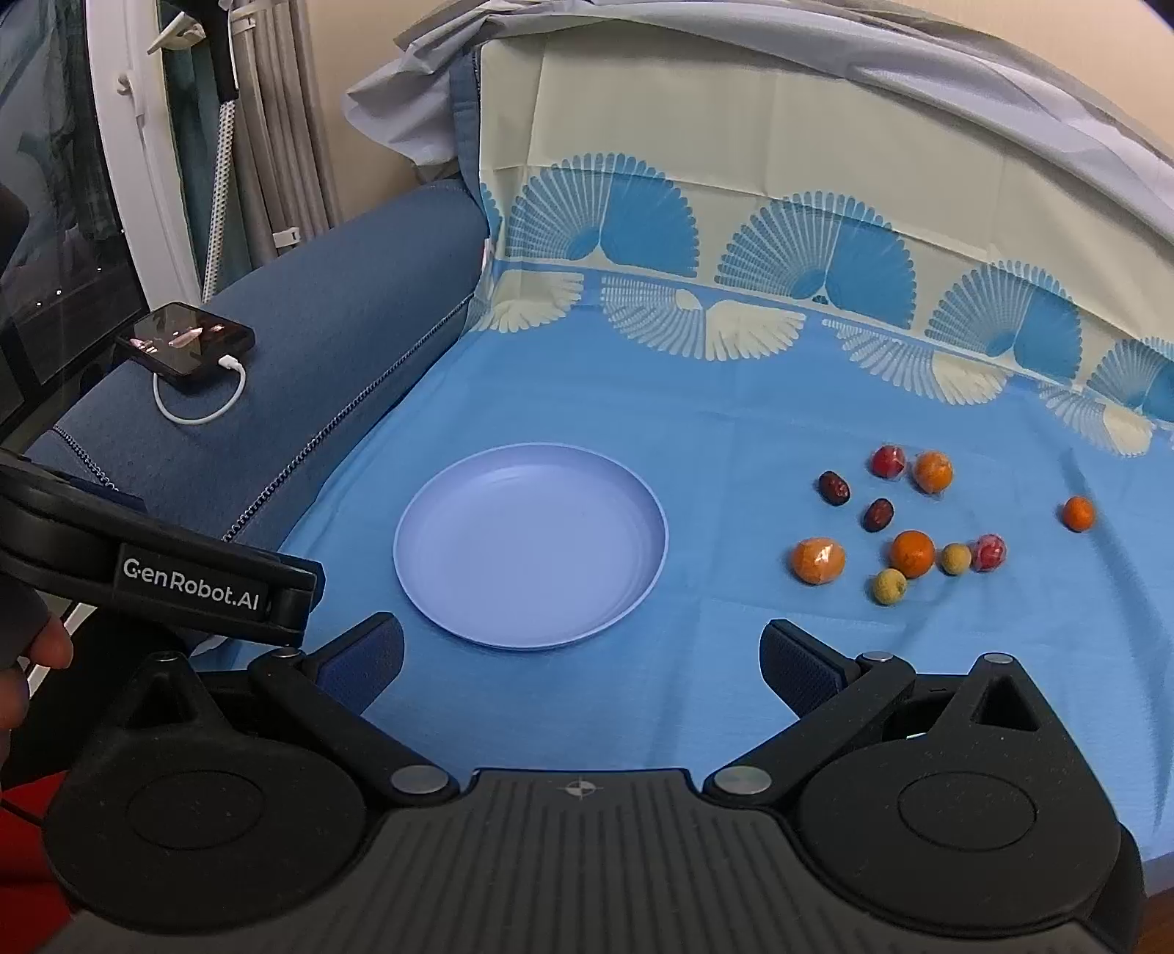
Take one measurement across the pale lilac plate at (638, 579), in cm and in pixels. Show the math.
True size ≈ 19.6 cm
Edge pixels: (393, 547), (667, 547)
Apparent size = 667 − 393 = 274 px
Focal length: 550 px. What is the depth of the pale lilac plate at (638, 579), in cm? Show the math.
Distance = focal length × true size / apparent size = 550 × 19.6 / 274 = 39.3 cm
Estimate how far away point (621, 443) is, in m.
0.50
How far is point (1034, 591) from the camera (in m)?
0.34
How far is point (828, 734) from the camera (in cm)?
6.6
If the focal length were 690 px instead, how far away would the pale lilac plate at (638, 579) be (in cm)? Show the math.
Distance = focal length × true size / apparent size = 690 × 19.6 / 274 = 49.4 cm
